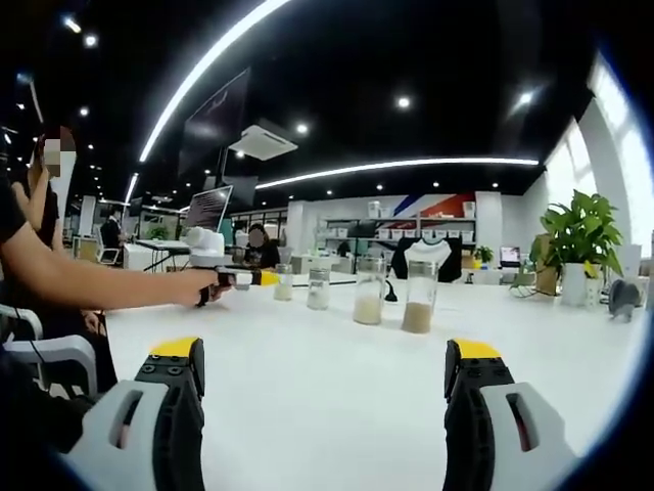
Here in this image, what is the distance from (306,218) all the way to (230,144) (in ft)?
17.72

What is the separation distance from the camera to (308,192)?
19.249 ft

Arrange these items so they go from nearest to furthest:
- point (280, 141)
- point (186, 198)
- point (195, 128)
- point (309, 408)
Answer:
1. point (309, 408)
2. point (195, 128)
3. point (280, 141)
4. point (186, 198)

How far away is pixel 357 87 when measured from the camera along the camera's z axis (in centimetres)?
215.7

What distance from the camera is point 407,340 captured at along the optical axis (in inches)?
11.52

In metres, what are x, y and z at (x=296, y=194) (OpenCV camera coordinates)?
(-0.769, -1.406, 5.863)

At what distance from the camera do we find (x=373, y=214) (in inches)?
213.25

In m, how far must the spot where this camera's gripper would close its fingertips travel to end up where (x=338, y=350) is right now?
0.16

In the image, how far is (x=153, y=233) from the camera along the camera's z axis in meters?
2.36

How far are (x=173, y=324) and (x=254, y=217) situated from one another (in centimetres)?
598.6

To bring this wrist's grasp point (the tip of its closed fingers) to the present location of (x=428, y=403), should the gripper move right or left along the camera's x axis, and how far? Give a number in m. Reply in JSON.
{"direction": "right", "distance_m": 0.080}

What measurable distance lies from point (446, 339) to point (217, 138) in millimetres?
933

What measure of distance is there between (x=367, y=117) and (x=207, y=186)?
2410mm

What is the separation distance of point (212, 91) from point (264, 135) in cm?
107.0

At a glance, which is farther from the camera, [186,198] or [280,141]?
[186,198]

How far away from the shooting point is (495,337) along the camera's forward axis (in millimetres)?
253

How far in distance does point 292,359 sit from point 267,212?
600.9cm

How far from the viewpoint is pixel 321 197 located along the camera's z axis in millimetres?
5972

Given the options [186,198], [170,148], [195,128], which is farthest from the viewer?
[186,198]

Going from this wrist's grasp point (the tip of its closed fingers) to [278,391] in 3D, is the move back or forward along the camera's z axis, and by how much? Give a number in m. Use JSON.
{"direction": "forward", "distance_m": 0.031}

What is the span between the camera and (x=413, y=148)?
3.53 meters

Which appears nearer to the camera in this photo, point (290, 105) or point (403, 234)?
point (290, 105)

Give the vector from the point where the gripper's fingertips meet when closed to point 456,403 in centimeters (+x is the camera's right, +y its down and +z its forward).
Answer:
(3.8, 0.4, -7.5)

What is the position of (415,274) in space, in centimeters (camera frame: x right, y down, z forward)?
(15.0, 4.8, 33.4)

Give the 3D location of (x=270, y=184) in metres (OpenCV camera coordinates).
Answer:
(-1.355, -1.520, 5.136)

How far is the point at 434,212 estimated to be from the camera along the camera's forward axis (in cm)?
476.7

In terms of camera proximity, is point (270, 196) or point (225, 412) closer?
point (225, 412)
